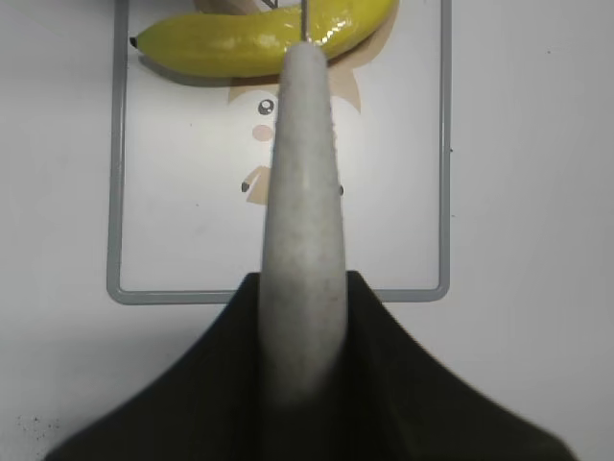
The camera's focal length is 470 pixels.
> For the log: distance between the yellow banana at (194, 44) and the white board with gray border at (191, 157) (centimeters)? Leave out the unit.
6.8
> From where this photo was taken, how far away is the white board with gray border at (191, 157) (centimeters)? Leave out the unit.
30.0
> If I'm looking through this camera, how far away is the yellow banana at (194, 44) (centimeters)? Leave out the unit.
27.3
